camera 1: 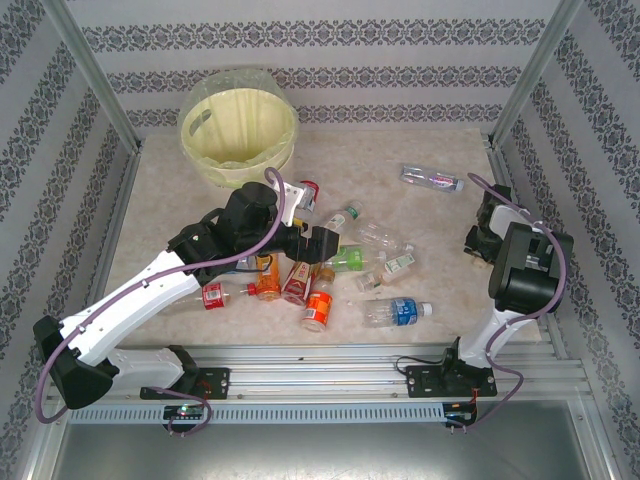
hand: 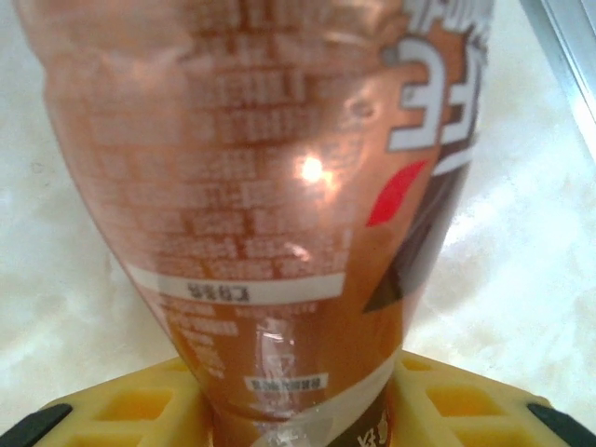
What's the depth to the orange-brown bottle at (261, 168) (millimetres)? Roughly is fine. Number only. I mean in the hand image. 42
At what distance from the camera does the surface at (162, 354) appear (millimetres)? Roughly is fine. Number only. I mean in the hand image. 92
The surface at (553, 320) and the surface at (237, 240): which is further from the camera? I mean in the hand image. surface at (553, 320)
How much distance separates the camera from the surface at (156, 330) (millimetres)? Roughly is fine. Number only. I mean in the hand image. 91
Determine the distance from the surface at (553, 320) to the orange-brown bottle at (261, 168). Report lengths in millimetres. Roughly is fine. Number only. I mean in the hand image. 112
